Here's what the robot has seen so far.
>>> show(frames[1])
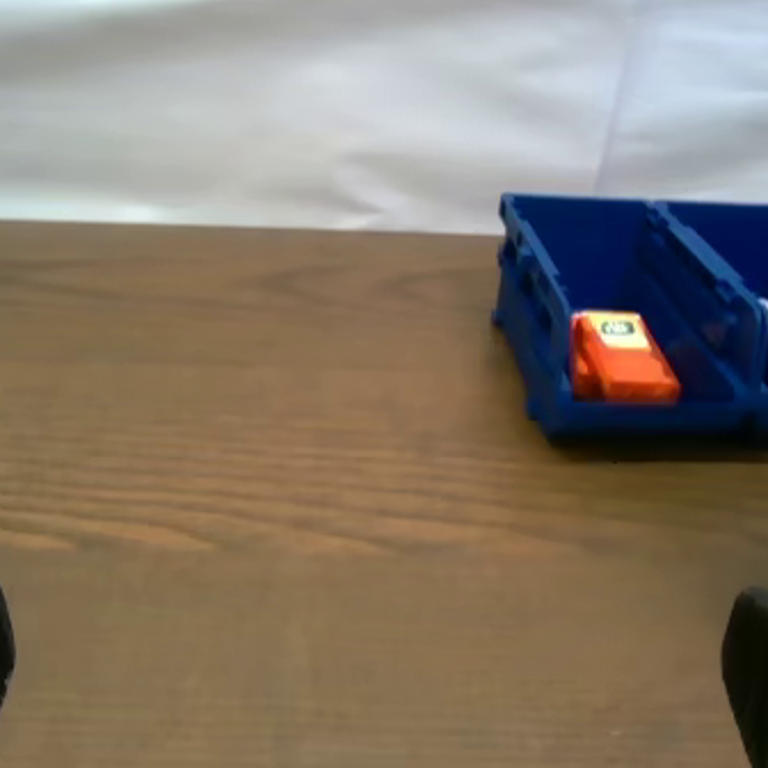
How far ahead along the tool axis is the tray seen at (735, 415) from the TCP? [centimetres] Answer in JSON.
{"estimate_cm": 25.5}
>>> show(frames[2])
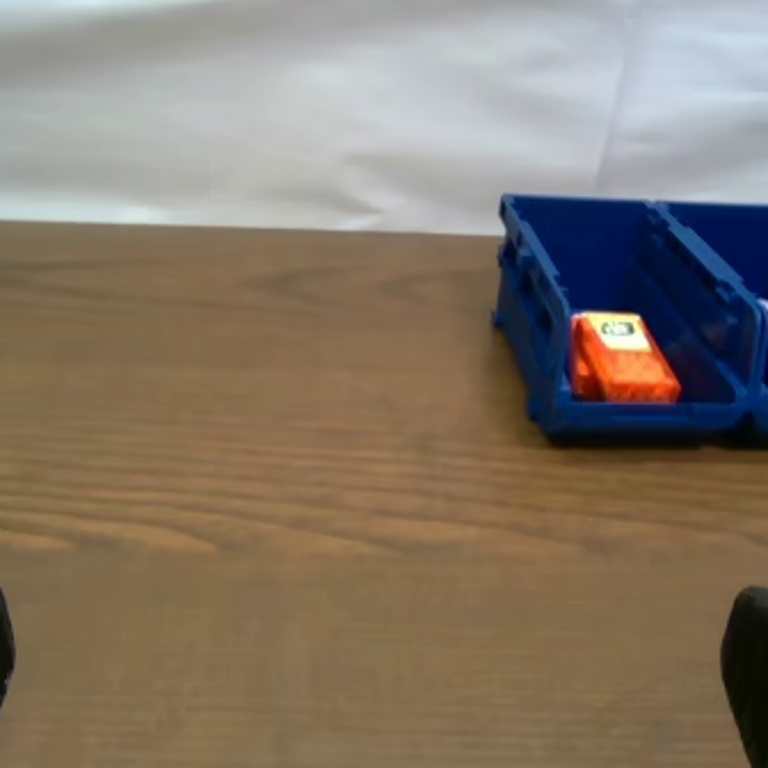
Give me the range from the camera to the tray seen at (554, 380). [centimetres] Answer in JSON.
{"estimate_cm": 36.6}
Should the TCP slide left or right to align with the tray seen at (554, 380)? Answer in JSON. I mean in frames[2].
{"estimate": "right"}
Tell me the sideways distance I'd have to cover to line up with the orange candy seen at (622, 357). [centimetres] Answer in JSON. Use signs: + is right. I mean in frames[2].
{"right_cm": 12.1}
